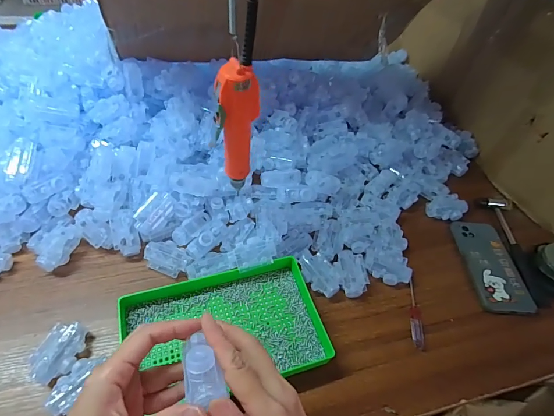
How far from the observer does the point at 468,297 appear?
50.5cm

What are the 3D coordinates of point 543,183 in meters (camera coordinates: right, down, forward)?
(0.466, -0.043, 0.581)

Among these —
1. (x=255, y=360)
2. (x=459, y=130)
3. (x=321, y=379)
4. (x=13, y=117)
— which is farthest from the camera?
(x=459, y=130)

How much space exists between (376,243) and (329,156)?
190 millimetres

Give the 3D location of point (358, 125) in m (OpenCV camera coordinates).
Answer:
(0.170, -0.173, 0.683)

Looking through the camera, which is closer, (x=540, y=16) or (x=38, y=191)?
(x=38, y=191)

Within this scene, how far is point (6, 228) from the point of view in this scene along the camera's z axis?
1.548 feet

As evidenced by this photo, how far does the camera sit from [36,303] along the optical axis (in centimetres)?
43.0

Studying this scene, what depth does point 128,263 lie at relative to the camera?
1.594 ft

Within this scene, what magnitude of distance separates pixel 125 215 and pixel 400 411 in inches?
17.84

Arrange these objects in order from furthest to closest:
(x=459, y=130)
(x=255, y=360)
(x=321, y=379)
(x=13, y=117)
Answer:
(x=459, y=130) → (x=13, y=117) → (x=321, y=379) → (x=255, y=360)

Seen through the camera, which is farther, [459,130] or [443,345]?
[459,130]

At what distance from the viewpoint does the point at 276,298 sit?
0.459 metres

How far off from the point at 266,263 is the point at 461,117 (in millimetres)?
567

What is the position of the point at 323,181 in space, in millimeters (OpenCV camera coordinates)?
(76, -44, 543)

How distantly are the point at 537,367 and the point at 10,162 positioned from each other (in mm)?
796

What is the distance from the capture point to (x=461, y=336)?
1.491 feet

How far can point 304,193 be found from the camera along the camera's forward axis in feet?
1.790

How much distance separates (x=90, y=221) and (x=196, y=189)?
0.164 m

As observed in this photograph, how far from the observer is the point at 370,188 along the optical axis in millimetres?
604

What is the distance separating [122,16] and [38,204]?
1.073 ft

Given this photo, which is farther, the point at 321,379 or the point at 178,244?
the point at 178,244

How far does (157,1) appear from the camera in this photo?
48.8cm
